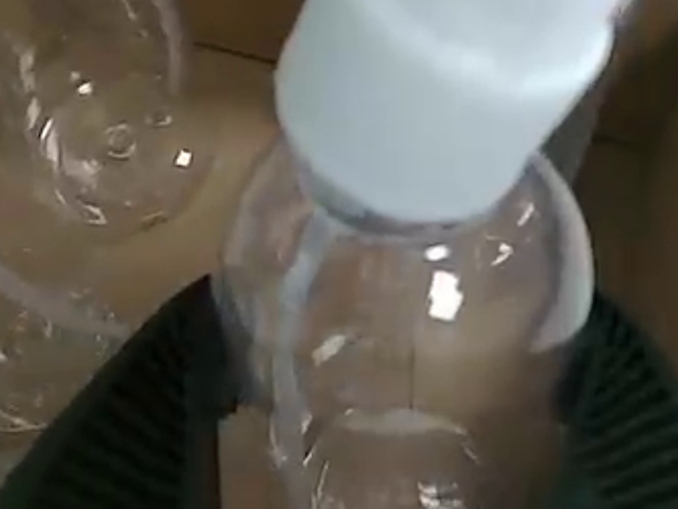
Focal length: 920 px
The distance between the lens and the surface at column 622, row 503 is 9.4 cm.
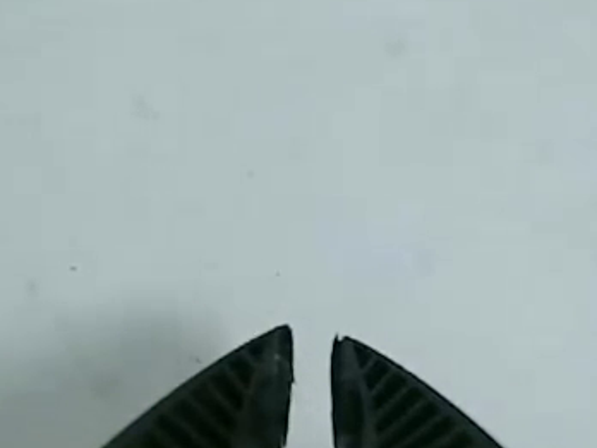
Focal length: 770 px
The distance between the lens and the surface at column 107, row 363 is 18.4 cm.
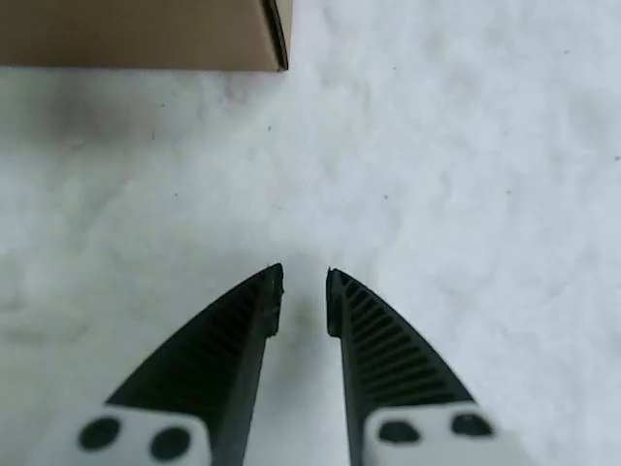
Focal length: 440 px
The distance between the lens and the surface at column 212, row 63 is 17.0 cm.
